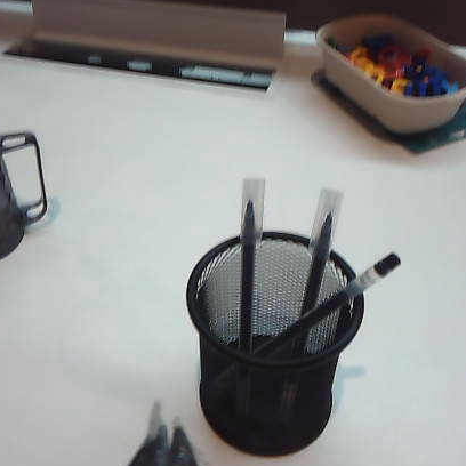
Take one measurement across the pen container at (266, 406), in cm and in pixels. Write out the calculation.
Physical size ≈ 12.7 cm
Edge pixels: (266, 232), (295, 450)
Size in the image = √((295 − 266)² + (450 − 232)²) = 220 px
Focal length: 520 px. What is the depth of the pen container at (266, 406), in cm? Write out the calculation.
Depth = focal length × physical size ÷ size in the image = 520 × 12.7 ÷ 220 = 30.0 cm
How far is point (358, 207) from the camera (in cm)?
46.3
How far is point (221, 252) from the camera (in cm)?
29.0
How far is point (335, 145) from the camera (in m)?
0.54
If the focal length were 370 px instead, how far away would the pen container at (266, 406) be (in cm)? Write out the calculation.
Depth = focal length × physical size ÷ size in the image = 370 × 12.7 ÷ 220 = 21.4 cm
